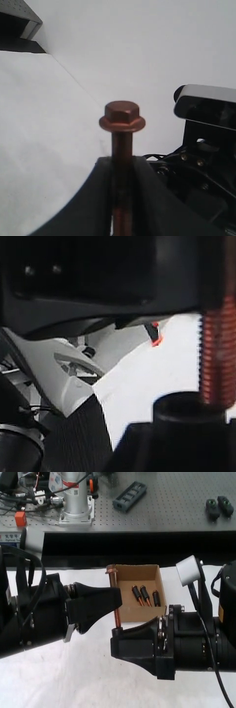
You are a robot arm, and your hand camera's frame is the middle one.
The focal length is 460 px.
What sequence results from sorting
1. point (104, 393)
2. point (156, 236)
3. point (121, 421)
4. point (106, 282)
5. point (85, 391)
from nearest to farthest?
point (156, 236), point (106, 282), point (121, 421), point (104, 393), point (85, 391)

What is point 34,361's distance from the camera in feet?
3.837

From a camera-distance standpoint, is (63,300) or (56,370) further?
(56,370)

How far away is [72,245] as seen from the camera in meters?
0.130

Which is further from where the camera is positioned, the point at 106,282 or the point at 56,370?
the point at 56,370

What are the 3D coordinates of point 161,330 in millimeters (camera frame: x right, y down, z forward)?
(66, -36, 707)

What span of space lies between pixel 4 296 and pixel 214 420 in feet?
0.243

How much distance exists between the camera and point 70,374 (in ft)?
4.241

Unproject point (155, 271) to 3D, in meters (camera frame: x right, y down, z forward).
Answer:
(0.008, -0.018, 0.099)

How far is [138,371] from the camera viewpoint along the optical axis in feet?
2.212

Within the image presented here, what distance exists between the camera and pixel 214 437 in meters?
0.102

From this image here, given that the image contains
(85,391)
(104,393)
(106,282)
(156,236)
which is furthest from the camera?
(85,391)

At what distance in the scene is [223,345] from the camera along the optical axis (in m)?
0.099

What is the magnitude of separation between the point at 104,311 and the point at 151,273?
0.062 ft

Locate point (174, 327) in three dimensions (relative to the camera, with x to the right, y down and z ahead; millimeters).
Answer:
(83, -39, 685)

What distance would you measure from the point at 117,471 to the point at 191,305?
0.036m

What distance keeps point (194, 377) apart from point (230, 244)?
48.0 cm

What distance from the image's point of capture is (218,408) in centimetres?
10.5

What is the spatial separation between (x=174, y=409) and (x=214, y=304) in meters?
0.027

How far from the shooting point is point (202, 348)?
0.337 ft

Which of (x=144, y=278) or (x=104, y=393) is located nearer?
(x=144, y=278)

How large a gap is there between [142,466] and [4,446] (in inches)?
14.49

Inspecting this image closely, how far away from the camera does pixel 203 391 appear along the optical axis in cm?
10.6
